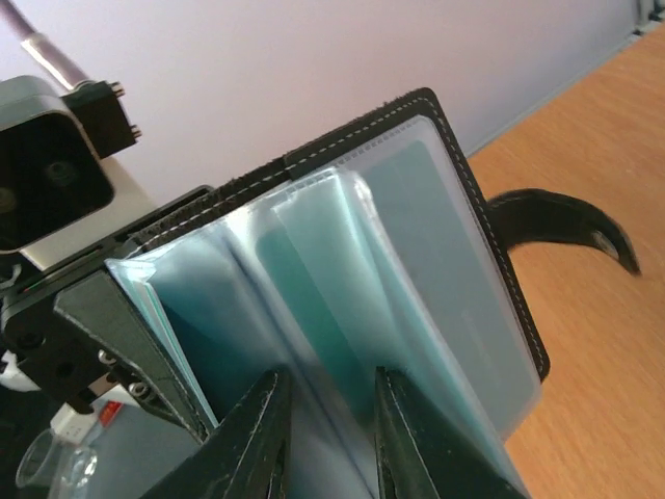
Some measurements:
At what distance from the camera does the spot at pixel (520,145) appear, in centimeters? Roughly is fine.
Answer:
approximately 59 centimeters
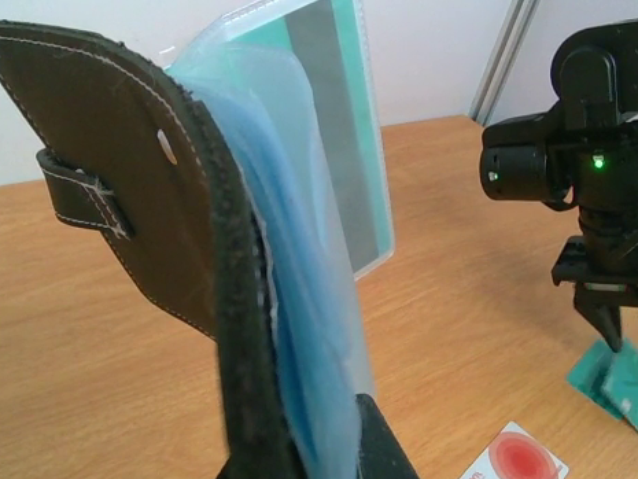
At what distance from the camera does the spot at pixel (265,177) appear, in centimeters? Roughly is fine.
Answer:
approximately 8 centimeters
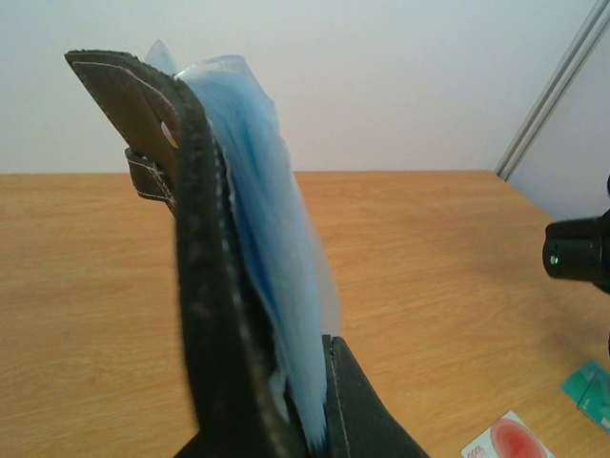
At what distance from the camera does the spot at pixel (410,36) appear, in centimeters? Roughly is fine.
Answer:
approximately 57 centimeters
